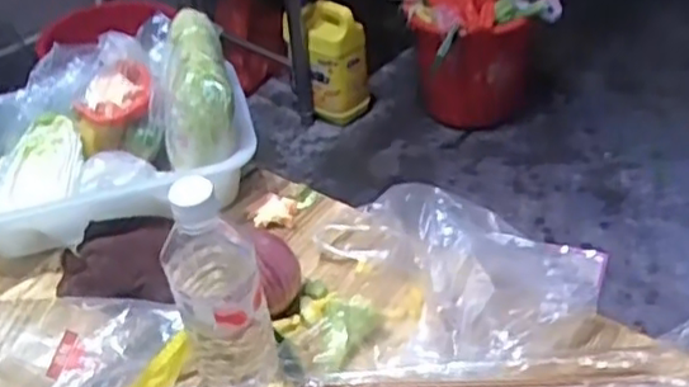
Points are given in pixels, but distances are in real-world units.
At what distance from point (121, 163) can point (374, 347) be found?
304 millimetres

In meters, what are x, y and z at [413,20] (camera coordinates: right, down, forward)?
(0.144, -0.361, 1.653)

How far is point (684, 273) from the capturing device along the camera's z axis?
153.4 cm

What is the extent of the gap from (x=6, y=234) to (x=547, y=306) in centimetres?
50.5

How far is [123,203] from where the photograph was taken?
2.458 feet

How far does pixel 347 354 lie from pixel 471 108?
3.664 ft

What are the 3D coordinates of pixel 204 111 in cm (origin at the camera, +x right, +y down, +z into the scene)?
(-13.0, -7.7, 73.8)

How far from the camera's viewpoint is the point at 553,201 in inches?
64.27

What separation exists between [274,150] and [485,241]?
1.123 meters

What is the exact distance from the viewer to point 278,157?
1713 millimetres

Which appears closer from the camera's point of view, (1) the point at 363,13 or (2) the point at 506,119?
(2) the point at 506,119

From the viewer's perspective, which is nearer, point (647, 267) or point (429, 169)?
point (647, 267)

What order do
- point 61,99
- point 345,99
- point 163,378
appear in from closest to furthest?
1. point 163,378
2. point 61,99
3. point 345,99

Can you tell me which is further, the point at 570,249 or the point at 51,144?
the point at 570,249

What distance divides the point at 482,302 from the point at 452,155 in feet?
3.558

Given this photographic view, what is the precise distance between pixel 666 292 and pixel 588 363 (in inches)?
38.22

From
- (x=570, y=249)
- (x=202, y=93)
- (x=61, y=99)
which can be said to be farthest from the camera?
(x=570, y=249)

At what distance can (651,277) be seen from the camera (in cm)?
152.4

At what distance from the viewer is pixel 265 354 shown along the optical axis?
0.656 metres

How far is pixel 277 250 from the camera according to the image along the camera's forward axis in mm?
685

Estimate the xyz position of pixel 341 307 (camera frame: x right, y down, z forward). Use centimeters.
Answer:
(-0.2, 9.6, 66.3)

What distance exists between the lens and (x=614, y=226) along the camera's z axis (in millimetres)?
1613

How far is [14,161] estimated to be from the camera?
778mm
